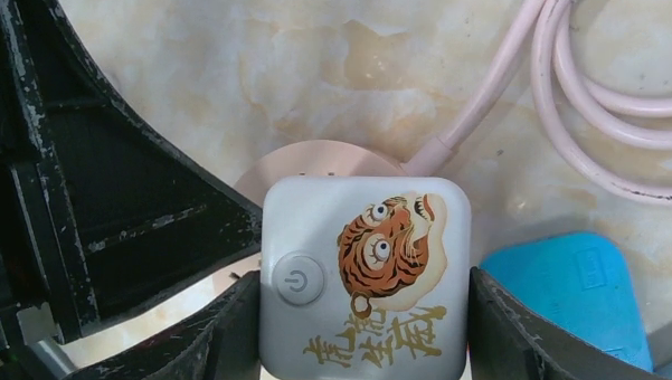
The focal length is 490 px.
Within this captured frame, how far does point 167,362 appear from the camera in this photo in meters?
0.08

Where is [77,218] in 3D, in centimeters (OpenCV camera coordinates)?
(-7.2, 0.8, 14.1)

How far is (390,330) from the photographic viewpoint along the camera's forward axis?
122mm

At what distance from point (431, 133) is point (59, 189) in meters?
0.14

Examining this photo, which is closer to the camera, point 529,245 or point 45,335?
point 45,335

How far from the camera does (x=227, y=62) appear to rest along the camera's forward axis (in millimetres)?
246

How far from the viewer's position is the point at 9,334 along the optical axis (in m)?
0.12

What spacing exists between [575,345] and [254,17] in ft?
0.68

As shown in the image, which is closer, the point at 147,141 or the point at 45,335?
the point at 45,335

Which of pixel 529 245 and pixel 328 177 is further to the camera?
pixel 529 245

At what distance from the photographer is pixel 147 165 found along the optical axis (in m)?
0.16

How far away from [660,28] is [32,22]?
20.1 centimetres

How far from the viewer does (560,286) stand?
0.559 feet

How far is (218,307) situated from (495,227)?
126mm

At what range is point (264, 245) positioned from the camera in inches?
5.20

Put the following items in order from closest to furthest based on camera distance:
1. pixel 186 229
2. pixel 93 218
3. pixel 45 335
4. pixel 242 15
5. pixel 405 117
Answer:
pixel 45 335 → pixel 93 218 → pixel 186 229 → pixel 405 117 → pixel 242 15

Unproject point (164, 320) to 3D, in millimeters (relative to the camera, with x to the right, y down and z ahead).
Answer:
(-92, 70, 266)

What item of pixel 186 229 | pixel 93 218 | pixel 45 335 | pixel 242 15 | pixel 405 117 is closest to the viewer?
pixel 45 335

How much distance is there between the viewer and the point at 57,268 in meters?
0.13

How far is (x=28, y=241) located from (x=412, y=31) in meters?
0.16

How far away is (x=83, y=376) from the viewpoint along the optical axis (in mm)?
76

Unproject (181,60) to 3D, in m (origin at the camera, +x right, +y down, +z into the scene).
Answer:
(-0.078, -0.065, 0.257)
